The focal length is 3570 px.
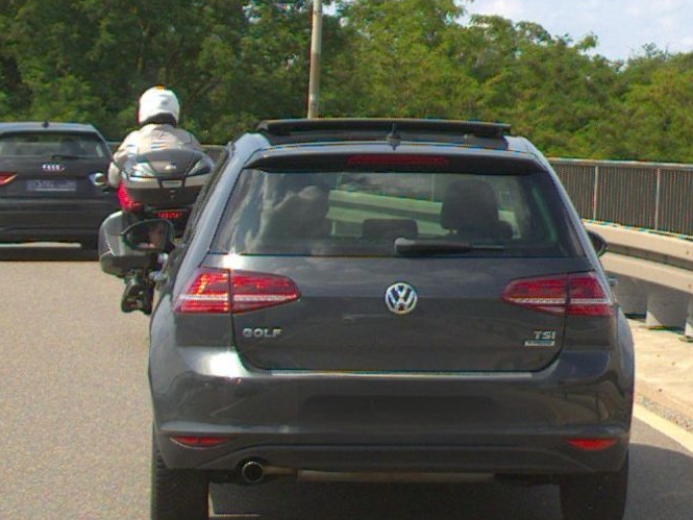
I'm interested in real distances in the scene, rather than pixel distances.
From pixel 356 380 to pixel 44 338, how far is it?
1263cm

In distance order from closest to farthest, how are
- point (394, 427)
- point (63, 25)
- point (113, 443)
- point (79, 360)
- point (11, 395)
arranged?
point (394, 427)
point (113, 443)
point (11, 395)
point (79, 360)
point (63, 25)

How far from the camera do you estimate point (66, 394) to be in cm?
1937

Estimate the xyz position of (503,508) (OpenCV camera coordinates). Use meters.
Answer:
(0.52, 0.82, 11.86)

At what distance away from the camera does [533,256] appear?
11.9 meters

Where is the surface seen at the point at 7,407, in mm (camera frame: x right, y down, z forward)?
(-1750, 760, 18660)

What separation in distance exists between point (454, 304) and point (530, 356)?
1.06 feet

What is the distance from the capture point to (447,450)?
38.6ft

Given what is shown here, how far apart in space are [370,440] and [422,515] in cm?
39

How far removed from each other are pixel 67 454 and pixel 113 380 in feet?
13.6

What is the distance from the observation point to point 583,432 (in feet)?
38.8

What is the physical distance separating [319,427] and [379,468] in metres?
0.24

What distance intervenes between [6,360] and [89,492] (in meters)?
7.54

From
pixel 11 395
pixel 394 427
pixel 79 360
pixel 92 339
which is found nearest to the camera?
pixel 394 427

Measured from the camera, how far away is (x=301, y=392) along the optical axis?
11762 mm

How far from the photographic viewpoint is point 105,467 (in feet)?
51.4

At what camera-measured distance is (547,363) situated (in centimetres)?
1179

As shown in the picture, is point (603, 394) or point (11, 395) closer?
point (603, 394)

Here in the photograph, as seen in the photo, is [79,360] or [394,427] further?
[79,360]

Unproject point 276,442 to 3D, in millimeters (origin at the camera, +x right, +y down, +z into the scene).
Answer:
(-229, 594, 11756)

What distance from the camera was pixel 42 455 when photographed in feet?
52.5

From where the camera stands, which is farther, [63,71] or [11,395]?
[63,71]

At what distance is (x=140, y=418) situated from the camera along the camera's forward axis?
17899 millimetres
